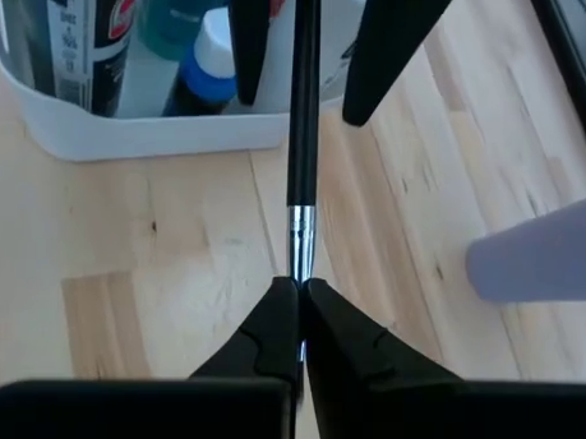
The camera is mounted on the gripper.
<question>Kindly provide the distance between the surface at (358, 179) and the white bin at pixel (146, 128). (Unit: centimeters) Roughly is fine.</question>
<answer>~18cm</answer>
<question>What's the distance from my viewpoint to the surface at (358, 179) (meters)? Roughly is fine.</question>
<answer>~0.34m</answer>
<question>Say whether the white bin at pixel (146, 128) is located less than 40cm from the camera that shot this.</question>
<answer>yep</answer>
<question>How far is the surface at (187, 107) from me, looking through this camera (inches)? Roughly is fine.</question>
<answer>~9in</answer>
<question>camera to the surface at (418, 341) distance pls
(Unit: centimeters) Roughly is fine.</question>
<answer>~32cm</answer>
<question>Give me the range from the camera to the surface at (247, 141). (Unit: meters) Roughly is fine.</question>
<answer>~0.28m</answer>
